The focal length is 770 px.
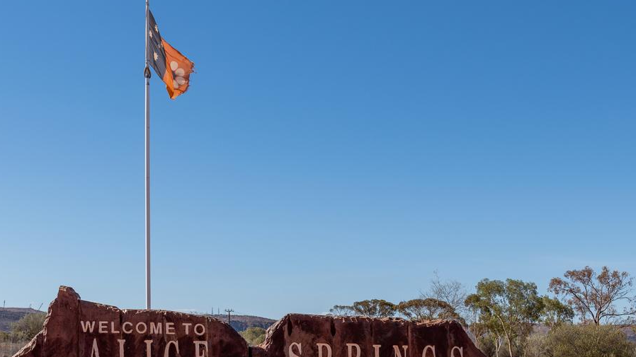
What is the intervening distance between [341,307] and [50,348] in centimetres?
4360

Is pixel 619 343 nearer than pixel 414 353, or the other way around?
pixel 414 353

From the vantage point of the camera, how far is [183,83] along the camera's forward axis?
1975cm

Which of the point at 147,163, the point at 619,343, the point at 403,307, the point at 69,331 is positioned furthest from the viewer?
the point at 403,307

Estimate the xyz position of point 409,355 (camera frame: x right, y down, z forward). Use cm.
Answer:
(155, 299, 1289)

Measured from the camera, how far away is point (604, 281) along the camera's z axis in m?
54.2

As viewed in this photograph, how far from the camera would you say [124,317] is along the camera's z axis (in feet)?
40.1

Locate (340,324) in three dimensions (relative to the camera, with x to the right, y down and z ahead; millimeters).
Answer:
(373, 2448, 12767)

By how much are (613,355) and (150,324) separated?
19622 mm

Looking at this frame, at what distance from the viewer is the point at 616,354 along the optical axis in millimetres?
26638

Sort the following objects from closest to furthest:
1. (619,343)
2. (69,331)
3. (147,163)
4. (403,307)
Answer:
1. (69,331)
2. (147,163)
3. (619,343)
4. (403,307)

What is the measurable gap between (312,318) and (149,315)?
264cm

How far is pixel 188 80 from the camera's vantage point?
19.8 m

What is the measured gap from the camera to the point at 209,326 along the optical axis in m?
12.4

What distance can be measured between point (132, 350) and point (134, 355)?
0.07 meters

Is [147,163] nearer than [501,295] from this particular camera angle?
Yes

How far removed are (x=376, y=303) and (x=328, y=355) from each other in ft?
125

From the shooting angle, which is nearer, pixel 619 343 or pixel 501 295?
pixel 619 343

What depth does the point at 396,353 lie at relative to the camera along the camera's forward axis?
12844 millimetres

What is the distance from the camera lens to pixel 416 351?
42.4ft

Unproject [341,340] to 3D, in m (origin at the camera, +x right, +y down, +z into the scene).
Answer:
(0.39, 2.69, 12.70)

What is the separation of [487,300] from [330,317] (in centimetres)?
3932

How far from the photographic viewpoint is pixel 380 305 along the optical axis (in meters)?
49.7
